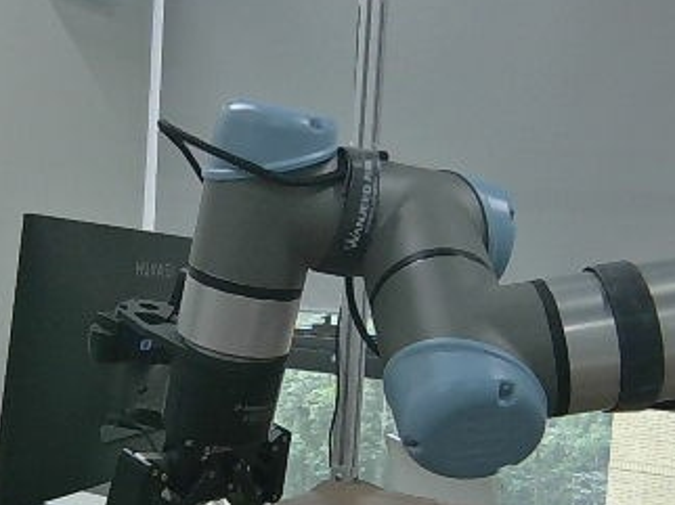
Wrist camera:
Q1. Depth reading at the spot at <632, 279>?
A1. Around 51.1 cm.

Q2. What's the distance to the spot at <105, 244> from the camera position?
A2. Around 112.6 cm.

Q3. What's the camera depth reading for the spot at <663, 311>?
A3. Around 49.9 cm.

